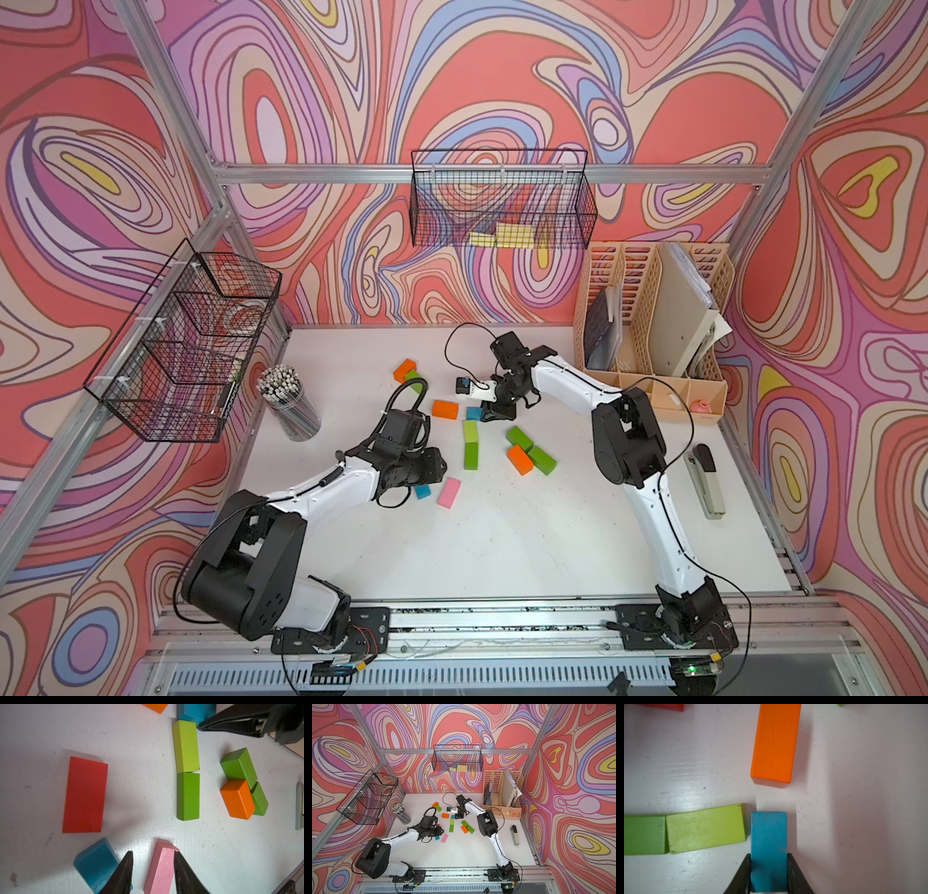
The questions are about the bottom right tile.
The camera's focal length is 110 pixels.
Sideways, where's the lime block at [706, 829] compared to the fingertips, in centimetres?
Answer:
Left: 5.3 centimetres.
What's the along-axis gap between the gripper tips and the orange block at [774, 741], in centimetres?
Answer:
2.3 centimetres.
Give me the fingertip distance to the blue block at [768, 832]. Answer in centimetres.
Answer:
2.9 centimetres.
